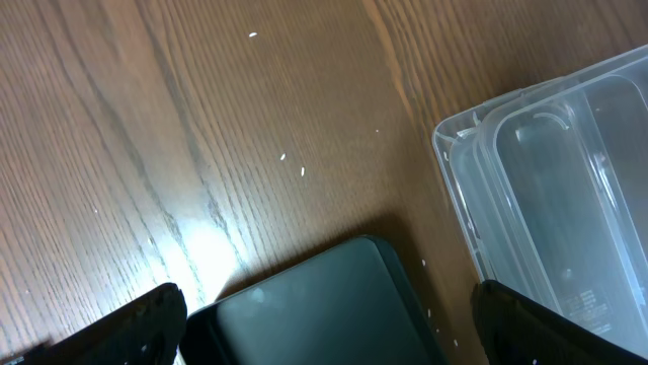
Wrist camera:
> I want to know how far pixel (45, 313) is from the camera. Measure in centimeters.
29.5 centimeters.
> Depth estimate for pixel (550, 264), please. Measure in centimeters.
29.2 centimeters.
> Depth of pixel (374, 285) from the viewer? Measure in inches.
11.6 inches.
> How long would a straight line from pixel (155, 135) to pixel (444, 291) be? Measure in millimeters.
296 millimeters.
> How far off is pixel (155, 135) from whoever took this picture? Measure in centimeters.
29.3 centimeters.
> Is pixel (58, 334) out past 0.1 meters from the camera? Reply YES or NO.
YES.
